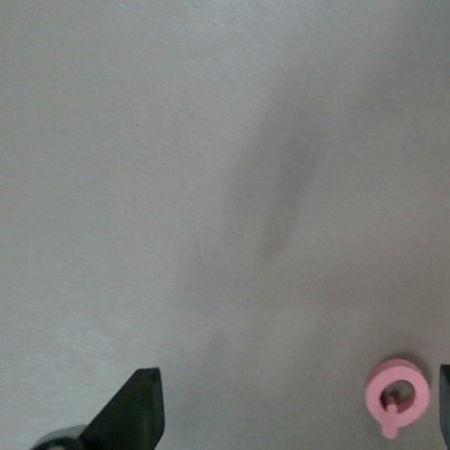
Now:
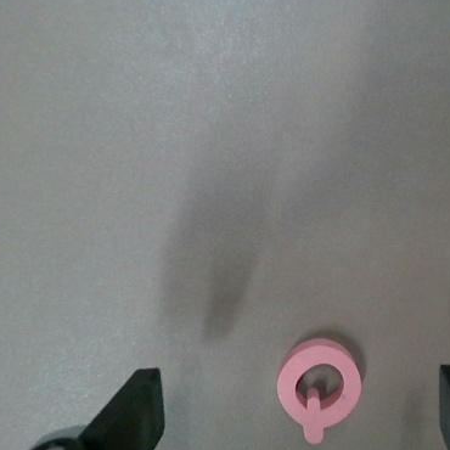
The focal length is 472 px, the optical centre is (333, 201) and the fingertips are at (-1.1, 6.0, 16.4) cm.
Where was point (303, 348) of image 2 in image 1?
[385, 367]
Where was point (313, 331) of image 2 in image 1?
[392, 353]
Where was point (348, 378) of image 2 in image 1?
[419, 390]
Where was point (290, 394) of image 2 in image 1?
[375, 402]
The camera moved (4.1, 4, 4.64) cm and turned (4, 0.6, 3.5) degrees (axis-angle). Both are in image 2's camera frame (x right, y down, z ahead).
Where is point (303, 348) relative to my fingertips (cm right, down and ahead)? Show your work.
Match in image 1: (385, 367)
Lens distortion: small
Without the rotation = (385, 367) rotated by (-4, -0.6, -3.5) degrees = (393, 401)
Shift in x = 393 - 303 = 90 px
Pixels from centre = 393 - 333 = 60 px
Depth = (focal length * move right - pixels from centre * move ahead) / shift = (472 * 4.1 - 60 * 4.64) / 90 = (1935.2 - 278.4) / 90 = 1656.8 / 90 = 18.4 cm
Right of the camera = (x - centre x) * depth / focal length = (303 - 333) * 18.4 / 472 = -1.2 cm
Down from the camera = (y - centre y) * depth / focal length = (348 - 201) * 18.4 / 472 = 5.7 cm
Offset = (right, down, depth) - fingertips = (-1.2, 5.7, 18.4) - (-1.1, 6.0, 16.4) = (-0.1, -0.3, 2.0) cm
Would the fingertips close on that exact spot? no
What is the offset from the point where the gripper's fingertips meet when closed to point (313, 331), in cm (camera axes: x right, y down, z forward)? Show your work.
Match in image 1: (392, 353)
Lens distortion: small
Without the rotation = (392, 353) rotated by (-4, -0.6, -3.5) degrees = (399, 386)
Shift in x = 399 - 313 = 86 px
Pixels from centre = 399 - 333 = 66 px
Depth = (focal length * move right - pixels from centre * move ahead) / shift = (472 * 4.1 - 66 * 4.64) / 86 = (1935.2 - 306.24) / 86 = 1628.96 / 86 = 18.9 cm
Right of the camera = (x - centre x) * depth / focal length = (313 - 333) * 18.9 / 472 = -0.8 cm
Down from the camera = (y - centre y) * depth / focal length = (331 - 201) * 18.9 / 472 = 5.2 cm
Offset = (right, down, depth) - fingertips = (-0.8, 5.2, 18.9) - (-1.1, 6.0, 16.4) = (0.3, -0.8, 2.5) cm
Would the fingertips close on that exact spot? no
